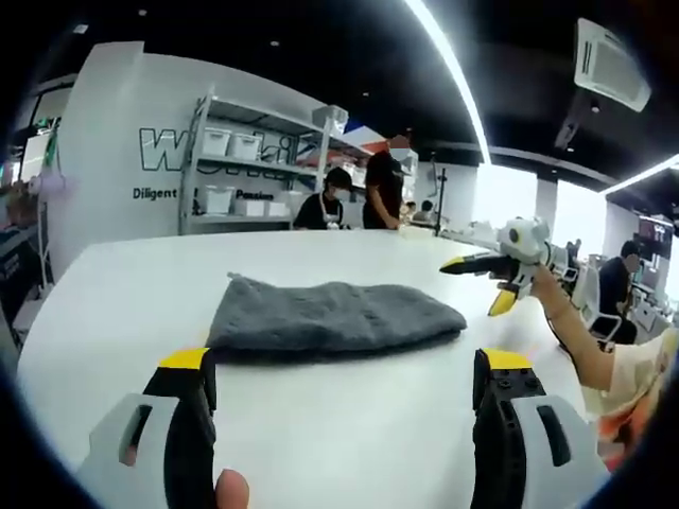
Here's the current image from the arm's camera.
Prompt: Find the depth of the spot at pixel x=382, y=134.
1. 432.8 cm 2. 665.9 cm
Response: 1. 432.8 cm

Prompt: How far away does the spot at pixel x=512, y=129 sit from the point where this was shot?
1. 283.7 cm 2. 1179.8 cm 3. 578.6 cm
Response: 1. 283.7 cm

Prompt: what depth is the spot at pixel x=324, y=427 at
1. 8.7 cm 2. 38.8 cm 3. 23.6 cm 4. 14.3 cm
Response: 4. 14.3 cm

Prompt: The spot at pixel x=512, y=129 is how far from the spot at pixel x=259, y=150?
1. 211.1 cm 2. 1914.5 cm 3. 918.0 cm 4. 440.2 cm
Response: 4. 440.2 cm

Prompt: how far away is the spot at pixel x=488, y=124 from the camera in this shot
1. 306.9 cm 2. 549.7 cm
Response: 1. 306.9 cm

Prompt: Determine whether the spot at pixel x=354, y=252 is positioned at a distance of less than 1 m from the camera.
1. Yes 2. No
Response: 1. Yes

